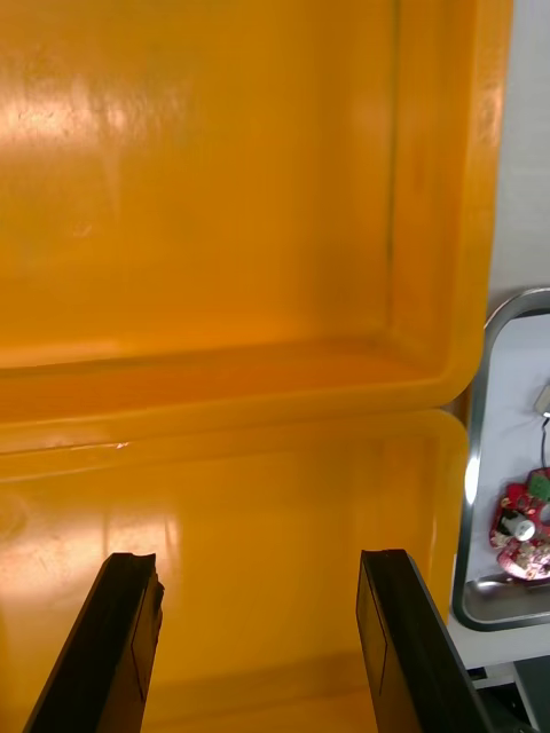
How far into the scene is point (237, 284), counting from the camera in metres? Return JSON. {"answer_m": 0.257}
What's the distance to point (518, 58) from the camera position in metres? Return JSON. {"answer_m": 0.240}
Using depth, how far is point (518, 58) from point (31, 110) in metres? Return JSON. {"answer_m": 0.255}
How far back from the lens is point (67, 317) in metres? Return JSON. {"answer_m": 0.250}
